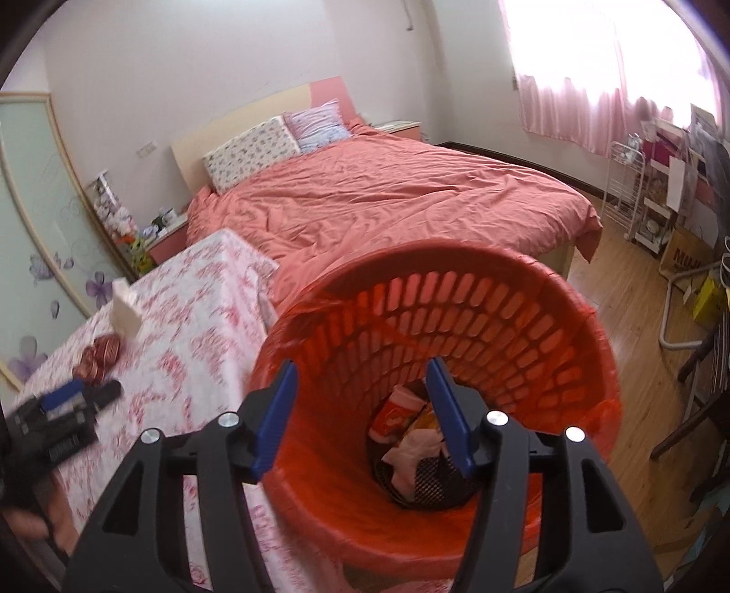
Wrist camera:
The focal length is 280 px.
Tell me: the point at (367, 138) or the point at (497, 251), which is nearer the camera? the point at (497, 251)
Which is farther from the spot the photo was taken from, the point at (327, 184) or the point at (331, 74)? the point at (331, 74)
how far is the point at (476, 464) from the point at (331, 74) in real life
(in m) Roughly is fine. 2.66 m
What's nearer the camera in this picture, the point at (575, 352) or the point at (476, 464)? the point at (476, 464)
